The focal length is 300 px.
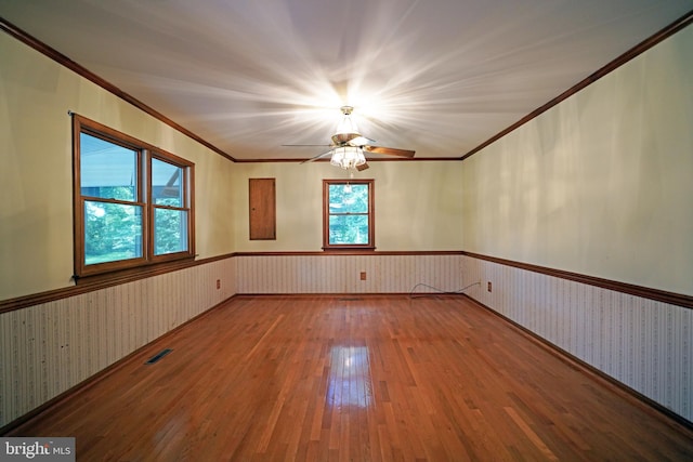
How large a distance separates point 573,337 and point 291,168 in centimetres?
461

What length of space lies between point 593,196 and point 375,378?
2.41 meters

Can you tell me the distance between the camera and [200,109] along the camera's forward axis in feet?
10.6

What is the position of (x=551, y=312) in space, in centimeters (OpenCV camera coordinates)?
(211, 83, 311)

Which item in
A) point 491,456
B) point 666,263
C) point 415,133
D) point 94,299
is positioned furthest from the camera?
point 415,133

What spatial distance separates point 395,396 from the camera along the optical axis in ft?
7.41

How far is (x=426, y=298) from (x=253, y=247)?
3219 mm

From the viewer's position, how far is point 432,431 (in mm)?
1882

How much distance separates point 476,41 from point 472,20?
236 mm

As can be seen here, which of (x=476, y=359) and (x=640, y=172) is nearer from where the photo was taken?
(x=640, y=172)

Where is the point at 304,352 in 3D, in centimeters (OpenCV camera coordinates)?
(-42, 124, 309)

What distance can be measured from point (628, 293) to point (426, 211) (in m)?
3.40

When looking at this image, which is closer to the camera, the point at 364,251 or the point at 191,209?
the point at 191,209

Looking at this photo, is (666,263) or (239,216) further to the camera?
(239,216)

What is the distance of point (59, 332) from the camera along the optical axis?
2.22 m

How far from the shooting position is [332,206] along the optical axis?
555 cm

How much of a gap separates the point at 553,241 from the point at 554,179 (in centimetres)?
63

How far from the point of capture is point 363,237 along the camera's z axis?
5559mm

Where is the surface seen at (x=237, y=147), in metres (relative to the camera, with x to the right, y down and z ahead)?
(-1.70, -1.30, 4.73)

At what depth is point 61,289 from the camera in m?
2.25

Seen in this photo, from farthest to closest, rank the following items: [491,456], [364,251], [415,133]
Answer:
[364,251]
[415,133]
[491,456]

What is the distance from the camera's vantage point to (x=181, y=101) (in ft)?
9.83

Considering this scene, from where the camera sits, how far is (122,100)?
9.28 feet
